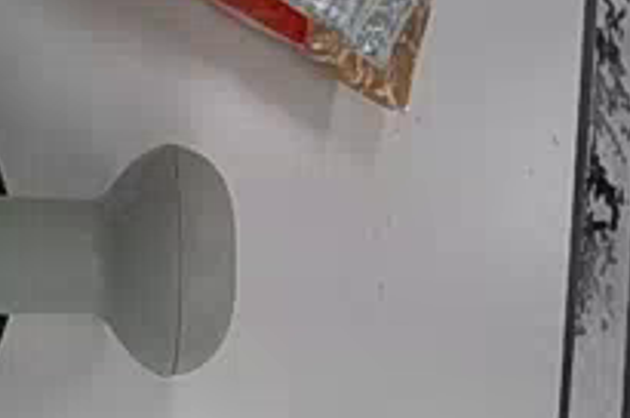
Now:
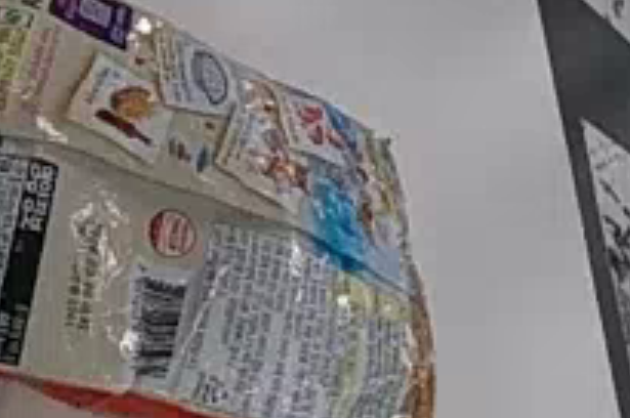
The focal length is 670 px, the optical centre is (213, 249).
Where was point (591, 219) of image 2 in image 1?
out of view
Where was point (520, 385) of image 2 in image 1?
[499, 58]
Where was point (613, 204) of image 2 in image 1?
out of view
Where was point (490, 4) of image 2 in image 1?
out of view
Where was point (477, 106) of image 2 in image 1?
out of view
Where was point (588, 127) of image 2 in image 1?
out of view
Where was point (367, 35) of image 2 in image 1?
out of view
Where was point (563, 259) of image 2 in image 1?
out of view
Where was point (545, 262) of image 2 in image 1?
out of view
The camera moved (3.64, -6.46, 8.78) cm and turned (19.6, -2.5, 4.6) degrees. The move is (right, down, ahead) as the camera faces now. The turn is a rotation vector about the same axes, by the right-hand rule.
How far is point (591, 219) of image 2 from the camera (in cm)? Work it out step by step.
Match in image 1: out of view, so can't triangulate
Depth by eye ≈ 229.4 cm
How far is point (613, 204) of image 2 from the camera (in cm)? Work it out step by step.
Match in image 1: out of view, so can't triangulate
Depth by eye ≈ 244.3 cm
